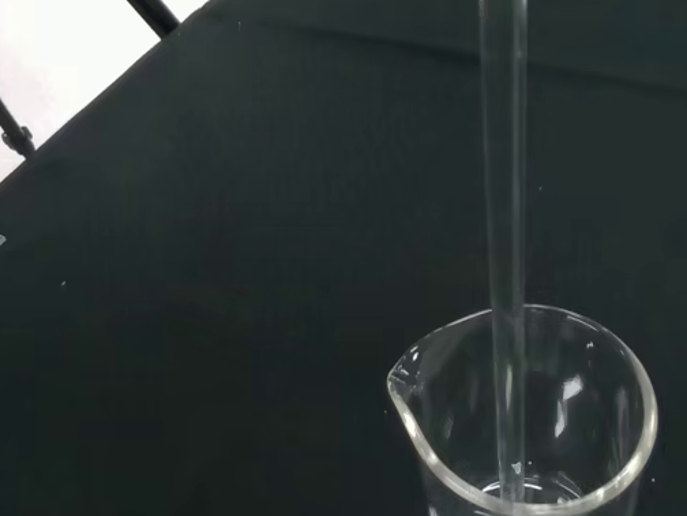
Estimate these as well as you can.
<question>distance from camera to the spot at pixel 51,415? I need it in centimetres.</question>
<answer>about 37.1 centimetres</answer>
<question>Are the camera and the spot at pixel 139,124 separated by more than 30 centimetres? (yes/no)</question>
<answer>yes</answer>
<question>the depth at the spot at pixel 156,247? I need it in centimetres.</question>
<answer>about 43.6 centimetres</answer>
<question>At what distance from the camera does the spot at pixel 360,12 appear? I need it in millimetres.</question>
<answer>about 564 millimetres</answer>
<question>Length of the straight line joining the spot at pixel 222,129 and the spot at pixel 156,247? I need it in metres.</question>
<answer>about 0.099 metres</answer>
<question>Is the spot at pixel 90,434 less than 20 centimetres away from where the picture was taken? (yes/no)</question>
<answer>no</answer>
